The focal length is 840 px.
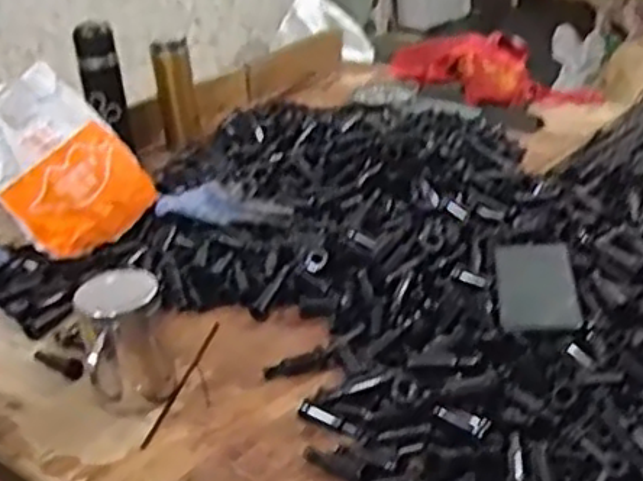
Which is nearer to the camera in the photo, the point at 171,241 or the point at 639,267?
the point at 639,267

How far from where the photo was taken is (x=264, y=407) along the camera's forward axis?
798 millimetres

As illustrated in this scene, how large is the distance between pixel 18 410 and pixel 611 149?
86.4 centimetres

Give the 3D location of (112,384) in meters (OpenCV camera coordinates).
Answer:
(-0.202, 0.139, 0.801)

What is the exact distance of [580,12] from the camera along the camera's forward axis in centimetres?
273.8

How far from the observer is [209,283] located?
3.162ft

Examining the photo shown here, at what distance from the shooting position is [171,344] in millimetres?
878

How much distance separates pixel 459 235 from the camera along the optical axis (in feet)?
3.051

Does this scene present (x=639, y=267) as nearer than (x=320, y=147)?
Yes

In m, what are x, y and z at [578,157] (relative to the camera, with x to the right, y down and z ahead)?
(0.365, -0.118, 1.197)

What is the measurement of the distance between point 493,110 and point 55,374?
0.849 meters

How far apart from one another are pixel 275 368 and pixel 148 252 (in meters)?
0.300

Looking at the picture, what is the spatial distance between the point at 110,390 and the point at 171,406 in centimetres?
6.0

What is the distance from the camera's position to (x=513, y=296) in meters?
0.823

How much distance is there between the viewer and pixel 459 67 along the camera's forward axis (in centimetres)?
145.3

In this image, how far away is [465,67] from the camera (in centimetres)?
143.0

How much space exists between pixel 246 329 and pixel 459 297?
23.8 centimetres

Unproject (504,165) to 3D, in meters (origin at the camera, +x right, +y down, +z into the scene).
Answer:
(0.246, -0.100, 1.132)

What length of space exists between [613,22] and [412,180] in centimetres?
165.4

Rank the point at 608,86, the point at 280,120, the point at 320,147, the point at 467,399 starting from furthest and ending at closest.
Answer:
the point at 608,86 > the point at 280,120 > the point at 320,147 > the point at 467,399

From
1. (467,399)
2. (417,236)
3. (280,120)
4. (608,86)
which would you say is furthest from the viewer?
(608,86)

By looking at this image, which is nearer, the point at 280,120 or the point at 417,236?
the point at 417,236

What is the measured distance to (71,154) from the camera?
104.7 centimetres
